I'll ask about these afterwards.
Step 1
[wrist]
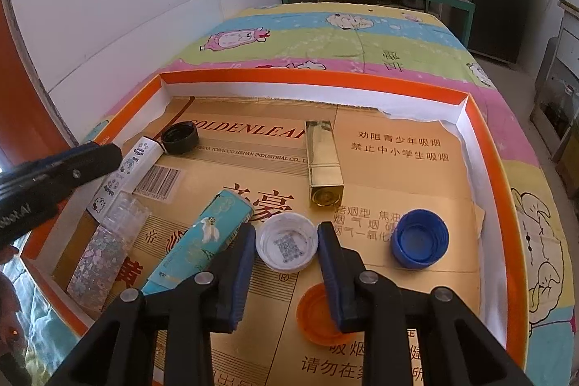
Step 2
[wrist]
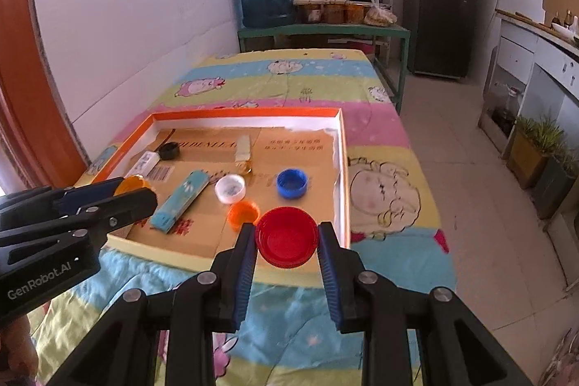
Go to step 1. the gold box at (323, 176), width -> 0.7 inches
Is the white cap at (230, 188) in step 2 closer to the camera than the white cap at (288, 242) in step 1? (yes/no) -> no
